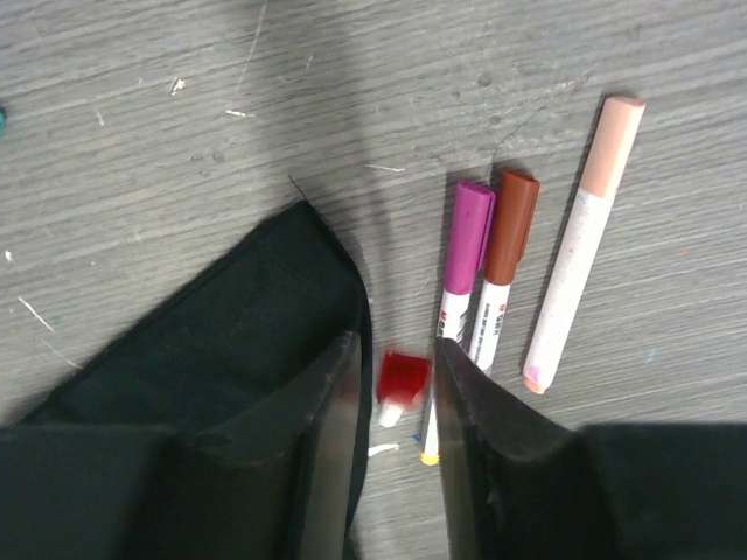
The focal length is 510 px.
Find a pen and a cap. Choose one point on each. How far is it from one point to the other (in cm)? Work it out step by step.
Pen: pixel (621, 107), depth ≈ 15.4 cm
Cap: pixel (521, 187), depth ≈ 16.1 cm
Difference across the image ≈ 3.7 cm
Depth difference = 16.1 - 15.4 = 0.7 cm
Distance = √(difference across the image² + depth difference²) = √(3.7² + 0.7²) = 3.8 cm
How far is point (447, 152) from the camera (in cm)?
16.4
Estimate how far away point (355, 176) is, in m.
0.165
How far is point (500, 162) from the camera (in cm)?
16.7
